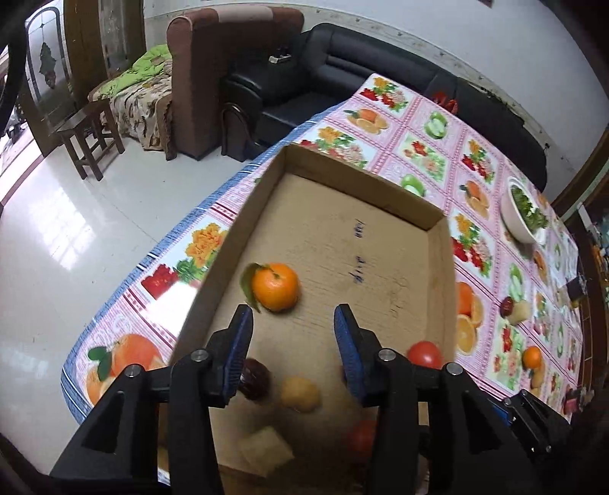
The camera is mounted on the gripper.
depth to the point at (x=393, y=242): 24 cm
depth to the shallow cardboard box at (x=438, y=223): 25 cm
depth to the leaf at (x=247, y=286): 18 cm
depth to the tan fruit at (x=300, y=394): 13 cm
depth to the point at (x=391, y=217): 26 cm
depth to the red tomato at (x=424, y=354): 16 cm
